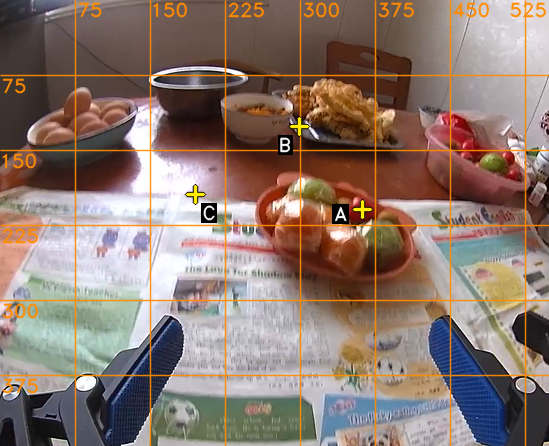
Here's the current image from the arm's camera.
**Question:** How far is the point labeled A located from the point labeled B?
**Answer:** around 10.7 inches

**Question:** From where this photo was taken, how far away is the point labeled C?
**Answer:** around 13.5 inches

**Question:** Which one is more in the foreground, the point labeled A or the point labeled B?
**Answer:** the point labeled A

